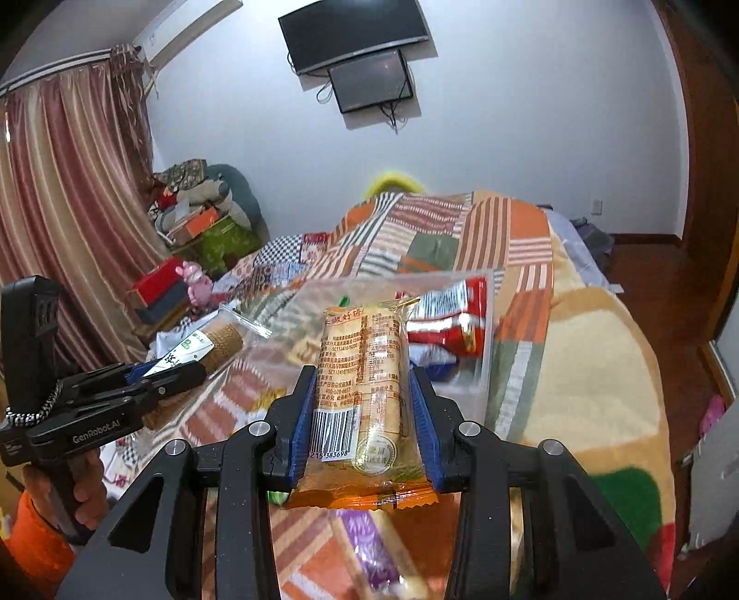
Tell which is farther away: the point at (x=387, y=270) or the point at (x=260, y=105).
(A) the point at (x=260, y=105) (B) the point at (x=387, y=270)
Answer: A
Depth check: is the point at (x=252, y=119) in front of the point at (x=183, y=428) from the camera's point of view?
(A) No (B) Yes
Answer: A
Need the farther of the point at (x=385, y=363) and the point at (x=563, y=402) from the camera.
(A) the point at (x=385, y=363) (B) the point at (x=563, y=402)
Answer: B
